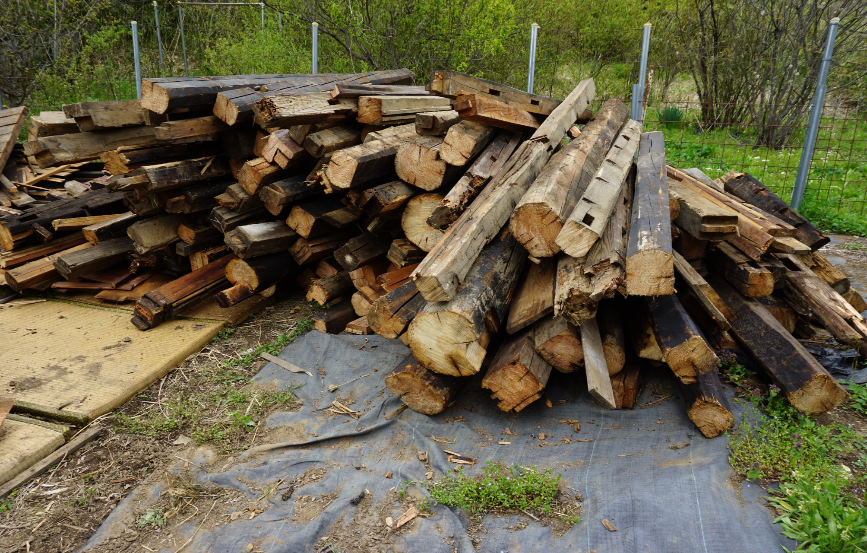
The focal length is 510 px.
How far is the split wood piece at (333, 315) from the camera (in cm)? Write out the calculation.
Edge pixels: (314, 329), (353, 309)
True span ≈ 36.7 cm
Span in pixels = sqrt((353 - 314)^2 + (329 - 309)^2) = 44 px
Distance = focal length * true span / span in pixels = 510 * 36.7 / 44 = 425.4 cm
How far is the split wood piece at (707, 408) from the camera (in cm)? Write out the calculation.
Edge pixels: (697, 376), (719, 435)
True span ≈ 33.0 cm
Span in pixels = sqrt((719 - 697)^2 + (435 - 376)^2) = 63 px
Distance = focal length * true span / span in pixels = 510 * 33.0 / 63 = 267.1 cm
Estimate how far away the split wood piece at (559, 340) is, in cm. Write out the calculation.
Edge pixels: (560, 315), (560, 371)
True span ≈ 31.9 cm
Span in pixels = 371 - 315 = 56 px
Distance = focal length * true span / span in pixels = 510 * 31.9 / 56 = 290.5 cm
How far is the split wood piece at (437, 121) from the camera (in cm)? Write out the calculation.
Edge pixels: (415, 124), (459, 121)
True span ≈ 32.8 cm
Span in pixels = sqrt((459 - 415)^2 + (124 - 121)^2) = 44 px
Distance = focal length * true span / span in pixels = 510 * 32.8 / 44 = 380.2 cm
